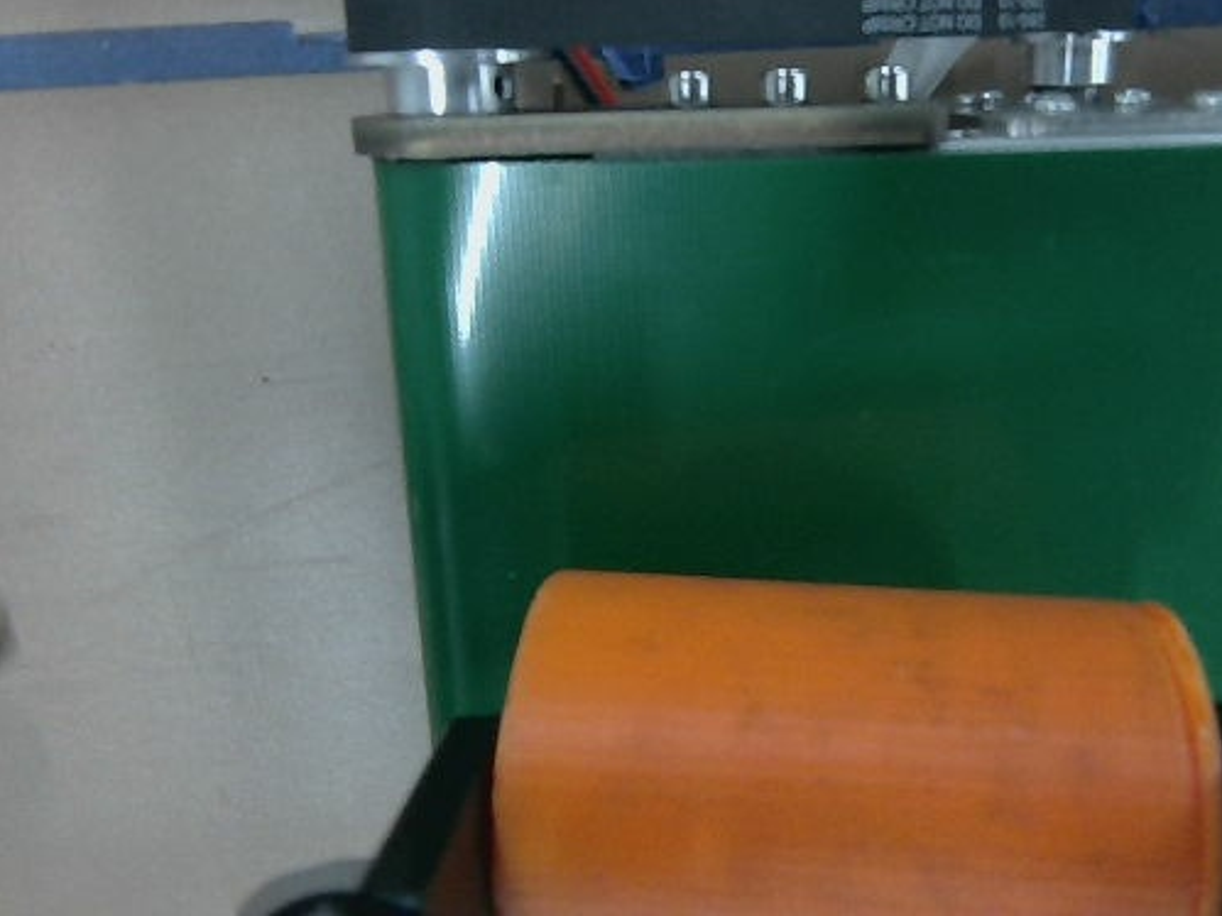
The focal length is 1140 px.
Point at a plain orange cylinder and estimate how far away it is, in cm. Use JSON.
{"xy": [726, 745], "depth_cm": 13.1}
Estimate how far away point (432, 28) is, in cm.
14.7
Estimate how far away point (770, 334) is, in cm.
16.4
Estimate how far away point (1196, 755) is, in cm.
13.0
